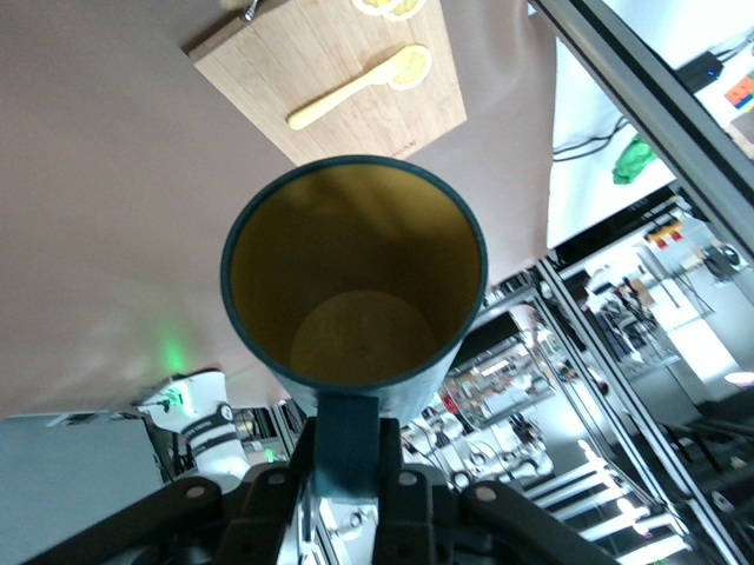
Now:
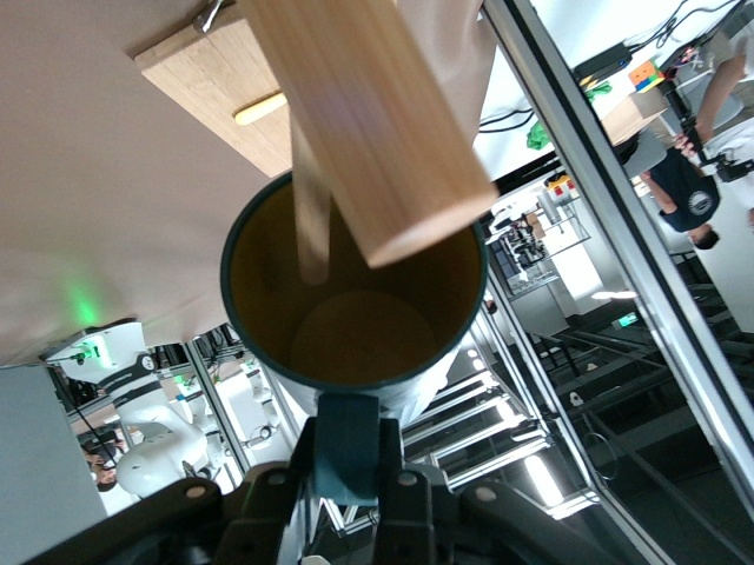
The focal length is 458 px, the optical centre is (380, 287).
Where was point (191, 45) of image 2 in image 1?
[237, 34]
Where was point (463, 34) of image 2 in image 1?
[516, 33]
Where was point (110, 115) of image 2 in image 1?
[173, 118]
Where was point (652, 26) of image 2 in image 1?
[741, 31]
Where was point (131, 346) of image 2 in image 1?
[212, 395]
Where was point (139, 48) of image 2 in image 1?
[192, 44]
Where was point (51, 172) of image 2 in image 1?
[126, 181]
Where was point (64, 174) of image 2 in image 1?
[137, 184]
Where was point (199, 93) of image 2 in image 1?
[250, 91]
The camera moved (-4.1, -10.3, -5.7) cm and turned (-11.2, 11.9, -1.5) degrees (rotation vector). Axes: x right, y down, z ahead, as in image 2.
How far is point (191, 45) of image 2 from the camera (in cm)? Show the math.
Same point in image 1: (237, 34)
Lens distortion: small
With the camera's turn undone = (237, 34) rotated by (11.2, -11.9, 1.5) degrees = (100, -142)
Shift in y = -142 − 45 = -187 px
Pixels from centre = -142 − 287 = -429 px
Depth = (focal length × move down − pixels from centre × move ahead) ÷ shift = (458 × (-10.3) − (-429) × (-5.7)) ÷ (-187) = (-4717.4 − 2445.3) ÷ (-187) = -7162.7 ÷ (-187) = 38.3 cm
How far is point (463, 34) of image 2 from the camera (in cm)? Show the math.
Same point in image 1: (516, 33)
Lens distortion: small
With the camera's turn undone = (516, 33) rotated by (11.2, -11.9, 1.5) degrees = (437, -82)
Shift in y = -82 − 34 = -116 px
Pixels from centre = -82 − 287 = -369 px
Depth = (focal length × move down − pixels from centre × move ahead) ÷ shift = (458 × (-10.3) − (-369) × (-5.7)) ÷ (-116) = (-4717.4 − 2103.3) ÷ (-116) = -6820.7 ÷ (-116) = 58.8 cm
